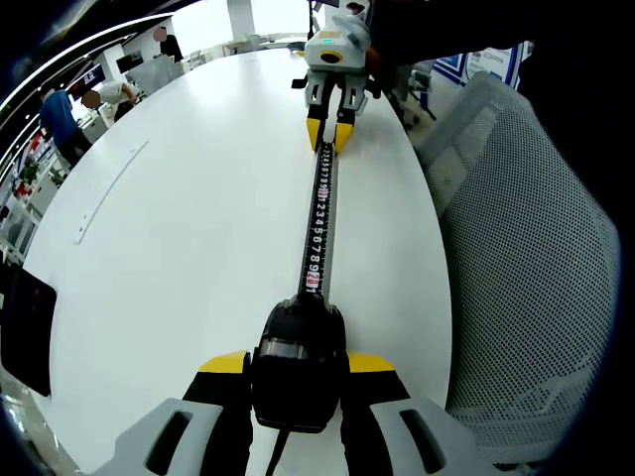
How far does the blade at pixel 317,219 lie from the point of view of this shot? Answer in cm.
21.9 cm
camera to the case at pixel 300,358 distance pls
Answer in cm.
8.1 cm
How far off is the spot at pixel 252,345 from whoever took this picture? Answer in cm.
16.5 cm
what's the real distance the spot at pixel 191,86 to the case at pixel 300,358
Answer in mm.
1013 mm
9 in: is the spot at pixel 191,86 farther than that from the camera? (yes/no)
yes
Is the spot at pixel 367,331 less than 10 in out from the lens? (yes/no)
yes
